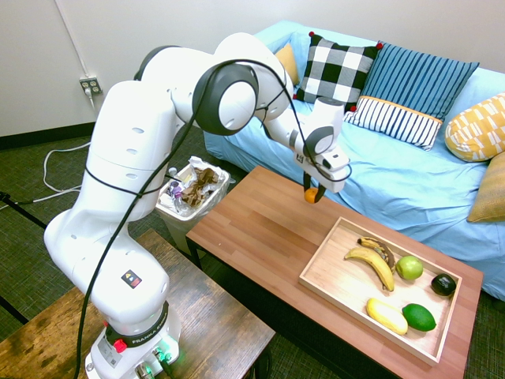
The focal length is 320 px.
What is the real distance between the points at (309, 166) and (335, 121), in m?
0.20
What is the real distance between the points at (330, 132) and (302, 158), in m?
0.21
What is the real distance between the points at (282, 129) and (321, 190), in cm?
27.3
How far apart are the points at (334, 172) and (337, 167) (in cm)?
1.9
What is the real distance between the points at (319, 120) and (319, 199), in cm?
32.3
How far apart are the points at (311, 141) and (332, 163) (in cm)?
13.2
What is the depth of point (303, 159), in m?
1.01
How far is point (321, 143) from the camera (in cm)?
79.8
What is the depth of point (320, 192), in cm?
100.7
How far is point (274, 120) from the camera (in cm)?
62.3
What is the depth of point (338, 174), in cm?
89.8
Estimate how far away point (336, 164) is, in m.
0.88
